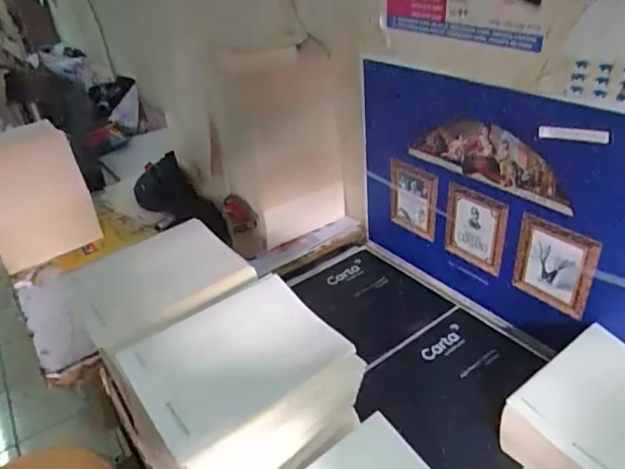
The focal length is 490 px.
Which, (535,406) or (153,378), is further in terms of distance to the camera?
(535,406)

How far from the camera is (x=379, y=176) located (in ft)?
3.874

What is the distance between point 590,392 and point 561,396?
3.9 centimetres

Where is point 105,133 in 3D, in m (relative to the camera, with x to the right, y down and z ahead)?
(-0.859, -0.421, 2.053)

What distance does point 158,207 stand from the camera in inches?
52.86

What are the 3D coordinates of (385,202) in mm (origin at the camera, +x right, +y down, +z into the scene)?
(176, -78, 1198)

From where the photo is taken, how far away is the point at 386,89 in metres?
1.123

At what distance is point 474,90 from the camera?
0.883 metres

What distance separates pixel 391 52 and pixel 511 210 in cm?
44.2

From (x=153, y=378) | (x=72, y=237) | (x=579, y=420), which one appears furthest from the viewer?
(x=72, y=237)

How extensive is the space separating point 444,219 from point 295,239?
0.370 metres

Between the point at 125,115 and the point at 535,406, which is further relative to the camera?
the point at 125,115

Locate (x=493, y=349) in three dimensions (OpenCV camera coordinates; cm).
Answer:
(33.2, 21.1, 90.6)

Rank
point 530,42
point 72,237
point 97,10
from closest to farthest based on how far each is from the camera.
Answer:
point 530,42
point 72,237
point 97,10

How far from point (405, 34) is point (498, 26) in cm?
25.4

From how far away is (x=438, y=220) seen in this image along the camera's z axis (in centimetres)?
105.2

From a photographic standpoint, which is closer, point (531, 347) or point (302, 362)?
point (302, 362)

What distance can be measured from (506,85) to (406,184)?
0.320 metres

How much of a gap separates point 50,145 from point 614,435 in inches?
49.45

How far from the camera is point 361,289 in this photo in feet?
3.621

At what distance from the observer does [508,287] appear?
3.074 ft

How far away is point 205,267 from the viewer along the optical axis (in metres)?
0.726

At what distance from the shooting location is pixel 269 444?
1.757 feet
